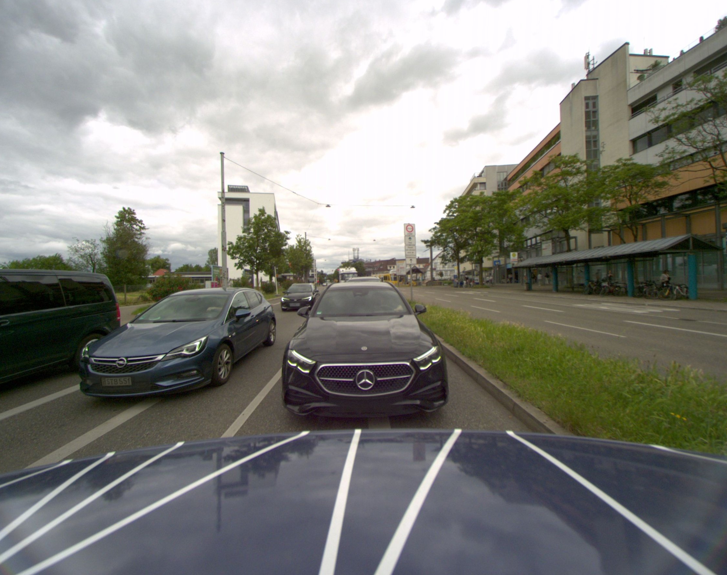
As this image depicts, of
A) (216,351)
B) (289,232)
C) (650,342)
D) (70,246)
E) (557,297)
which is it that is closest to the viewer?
(216,351)

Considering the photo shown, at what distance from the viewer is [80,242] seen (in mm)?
42382

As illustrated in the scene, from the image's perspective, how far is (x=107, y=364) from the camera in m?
3.63

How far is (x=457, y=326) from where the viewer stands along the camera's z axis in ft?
24.4

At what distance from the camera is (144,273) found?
174 feet

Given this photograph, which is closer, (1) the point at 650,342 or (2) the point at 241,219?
(1) the point at 650,342

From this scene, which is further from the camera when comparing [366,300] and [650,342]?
[650,342]

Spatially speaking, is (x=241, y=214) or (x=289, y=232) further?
(x=241, y=214)

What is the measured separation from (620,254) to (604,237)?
776 inches

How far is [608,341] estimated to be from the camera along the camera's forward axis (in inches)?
311

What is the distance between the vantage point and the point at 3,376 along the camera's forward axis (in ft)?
13.2

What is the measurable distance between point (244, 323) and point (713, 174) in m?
30.2

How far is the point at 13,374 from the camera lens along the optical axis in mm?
4135

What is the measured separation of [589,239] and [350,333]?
135 ft

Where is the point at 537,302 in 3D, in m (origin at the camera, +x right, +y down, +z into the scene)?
(11.52, 1.01, 19.88)

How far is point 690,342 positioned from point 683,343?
1.22 ft

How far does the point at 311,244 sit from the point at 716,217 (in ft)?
156

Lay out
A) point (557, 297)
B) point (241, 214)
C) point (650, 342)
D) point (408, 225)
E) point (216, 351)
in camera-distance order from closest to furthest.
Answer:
1. point (216, 351)
2. point (650, 342)
3. point (408, 225)
4. point (557, 297)
5. point (241, 214)

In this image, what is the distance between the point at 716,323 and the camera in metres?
11.4

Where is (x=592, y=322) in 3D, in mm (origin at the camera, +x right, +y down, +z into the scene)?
(8855, 1336, 11625)

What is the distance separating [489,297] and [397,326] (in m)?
23.3

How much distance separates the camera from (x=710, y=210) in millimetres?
23312

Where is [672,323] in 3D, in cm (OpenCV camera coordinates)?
(1169, 134, 1144)
